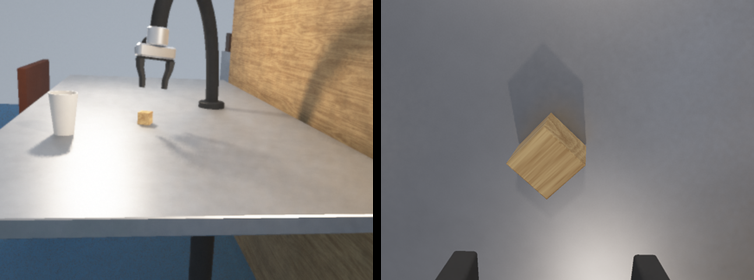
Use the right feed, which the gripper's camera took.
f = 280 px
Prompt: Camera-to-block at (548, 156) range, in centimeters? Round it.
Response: The block at (548, 156) has a depth from the camera of 16 cm.

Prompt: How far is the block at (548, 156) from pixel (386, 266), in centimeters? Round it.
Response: Straight-line distance, the block at (548, 156) to pixel (386, 266): 19 cm.

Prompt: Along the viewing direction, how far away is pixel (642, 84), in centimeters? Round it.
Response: From the viewpoint of this photo, pixel (642, 84) is 17 cm away.

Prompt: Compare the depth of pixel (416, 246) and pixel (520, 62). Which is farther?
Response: In terms of distance to the camera, between pixel (416, 246) and pixel (520, 62) the larger belongs to pixel (416, 246).

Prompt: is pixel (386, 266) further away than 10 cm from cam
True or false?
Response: True

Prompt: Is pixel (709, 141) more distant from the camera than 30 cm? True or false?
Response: False

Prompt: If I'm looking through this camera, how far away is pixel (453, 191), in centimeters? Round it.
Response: The estimated depth of pixel (453, 191) from the camera is 21 cm.

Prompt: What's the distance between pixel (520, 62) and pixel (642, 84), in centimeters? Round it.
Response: Taking depth into account, pixel (520, 62) and pixel (642, 84) are 8 cm apart.

